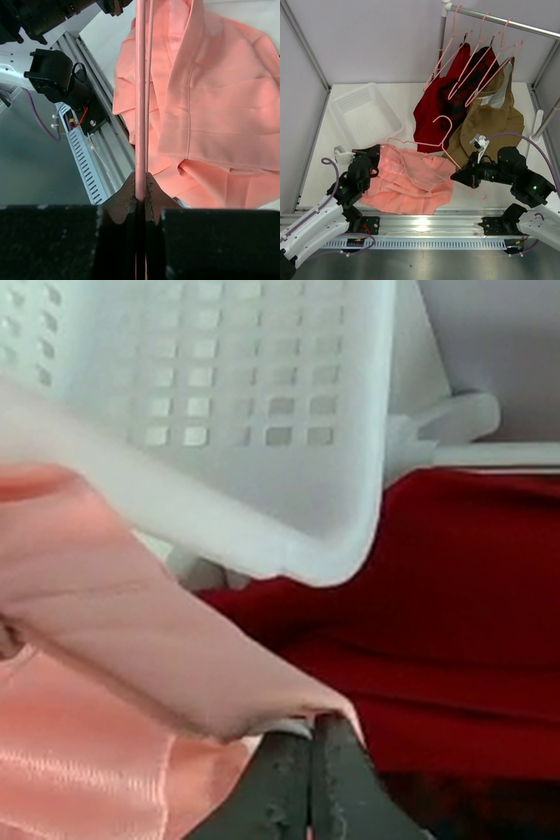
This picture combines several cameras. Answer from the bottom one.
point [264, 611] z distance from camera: 0.412 meters
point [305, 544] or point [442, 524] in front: Point [305, 544]
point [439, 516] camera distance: 0.409 meters
